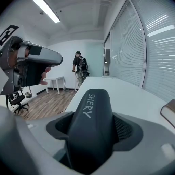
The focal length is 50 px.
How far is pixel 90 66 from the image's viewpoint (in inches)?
93.65

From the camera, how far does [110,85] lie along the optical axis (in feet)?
1.49

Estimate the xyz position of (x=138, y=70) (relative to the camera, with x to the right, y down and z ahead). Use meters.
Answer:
(0.587, -0.204, 0.413)

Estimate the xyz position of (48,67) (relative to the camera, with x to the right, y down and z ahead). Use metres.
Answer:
(-0.101, -0.052, 0.114)

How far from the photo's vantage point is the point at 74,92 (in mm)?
2551

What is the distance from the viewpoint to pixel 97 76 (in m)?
1.04

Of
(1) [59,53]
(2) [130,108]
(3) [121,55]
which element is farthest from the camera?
(1) [59,53]

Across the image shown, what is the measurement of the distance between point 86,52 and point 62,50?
129.8 cm

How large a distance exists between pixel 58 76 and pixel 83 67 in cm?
173.5

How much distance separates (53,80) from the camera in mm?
2789

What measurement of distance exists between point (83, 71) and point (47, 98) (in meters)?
1.92

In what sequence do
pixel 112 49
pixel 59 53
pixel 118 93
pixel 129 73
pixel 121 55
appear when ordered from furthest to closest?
pixel 59 53 → pixel 112 49 → pixel 121 55 → pixel 129 73 → pixel 118 93

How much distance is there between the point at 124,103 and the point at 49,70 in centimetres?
31.4

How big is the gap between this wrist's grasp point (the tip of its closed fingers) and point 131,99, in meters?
0.27

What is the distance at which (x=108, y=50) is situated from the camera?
2.04 m

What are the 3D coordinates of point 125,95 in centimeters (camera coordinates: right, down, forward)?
(24.4, 5.0, 27.4)

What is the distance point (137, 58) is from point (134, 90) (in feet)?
1.38

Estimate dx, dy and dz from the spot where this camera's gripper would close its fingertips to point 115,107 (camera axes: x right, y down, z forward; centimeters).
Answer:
(10.4, 3.0, 7.5)

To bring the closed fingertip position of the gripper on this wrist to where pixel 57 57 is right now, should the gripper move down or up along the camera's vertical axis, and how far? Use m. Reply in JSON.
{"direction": "up", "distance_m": 0.120}

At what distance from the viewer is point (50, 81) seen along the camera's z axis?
110.76 inches

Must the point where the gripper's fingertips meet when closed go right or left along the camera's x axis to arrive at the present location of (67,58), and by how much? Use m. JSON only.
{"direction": "left", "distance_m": 1.019}

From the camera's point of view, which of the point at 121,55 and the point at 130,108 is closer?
the point at 130,108

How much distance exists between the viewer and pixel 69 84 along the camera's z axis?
2806mm

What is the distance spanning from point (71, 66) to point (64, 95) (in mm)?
1443

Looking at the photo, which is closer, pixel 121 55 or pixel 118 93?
pixel 118 93

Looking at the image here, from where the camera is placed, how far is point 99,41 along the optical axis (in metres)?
1.94

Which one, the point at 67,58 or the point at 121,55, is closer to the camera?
the point at 121,55
